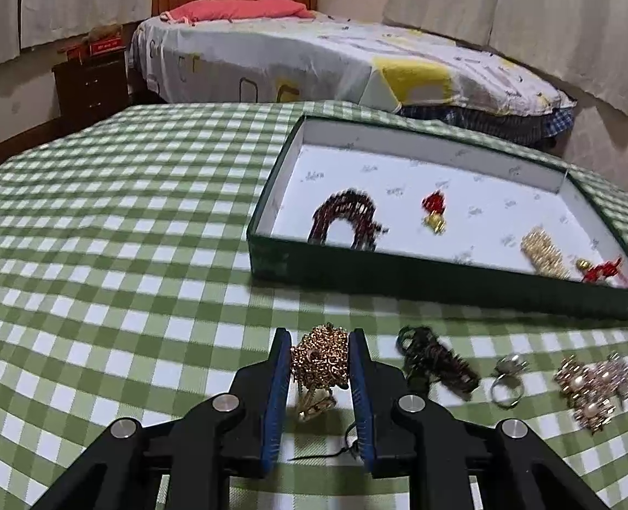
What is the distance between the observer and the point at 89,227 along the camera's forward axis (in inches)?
8.78

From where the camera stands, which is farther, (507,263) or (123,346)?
(507,263)

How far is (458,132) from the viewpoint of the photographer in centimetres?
50.5

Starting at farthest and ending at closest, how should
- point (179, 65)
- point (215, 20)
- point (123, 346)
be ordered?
point (215, 20), point (179, 65), point (123, 346)

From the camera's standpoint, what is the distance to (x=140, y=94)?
186.9 cm

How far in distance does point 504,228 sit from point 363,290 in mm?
161

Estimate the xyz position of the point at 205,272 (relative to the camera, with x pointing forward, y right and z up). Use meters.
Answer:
(0.200, -0.067, -0.011)

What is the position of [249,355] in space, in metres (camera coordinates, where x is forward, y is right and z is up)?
(0.161, -0.032, -0.050)

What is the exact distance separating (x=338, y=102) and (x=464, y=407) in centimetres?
46.8

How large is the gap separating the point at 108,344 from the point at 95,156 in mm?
269

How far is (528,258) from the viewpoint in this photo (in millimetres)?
235

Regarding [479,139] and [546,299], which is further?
[479,139]

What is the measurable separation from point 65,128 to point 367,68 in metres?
1.888

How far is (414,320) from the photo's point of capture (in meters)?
0.185

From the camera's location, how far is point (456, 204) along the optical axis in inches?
11.09

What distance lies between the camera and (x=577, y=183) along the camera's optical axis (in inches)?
11.62

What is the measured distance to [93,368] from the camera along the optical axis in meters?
0.142

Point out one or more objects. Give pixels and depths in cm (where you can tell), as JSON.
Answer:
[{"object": "ring", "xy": [507, 382]}, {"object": "dark red bead bracelet", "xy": [346, 224]}, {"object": "dark bead strand", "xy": [432, 360]}, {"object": "pearl brooch", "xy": [591, 387], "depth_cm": 13.4}, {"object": "green box", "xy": [430, 280], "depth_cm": 18.1}, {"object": "gold filigree brooch", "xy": [317, 366], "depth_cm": 11.3}]
